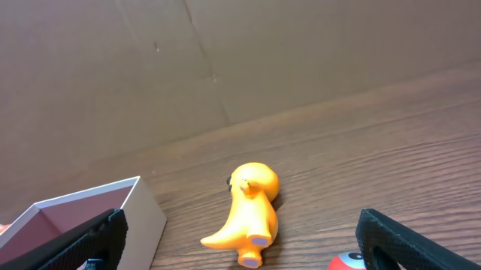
Estimate the camera's range to the orange toy at 246,235.
[A] 0.54 meters
[B] 0.26 meters
[C] 1.13 meters

[B]

What is the up/down distance the TCP must travel in the tool frame to align with the orange toy at 246,235?
[A] 0.13 meters down
[B] 0.13 meters up

[A]

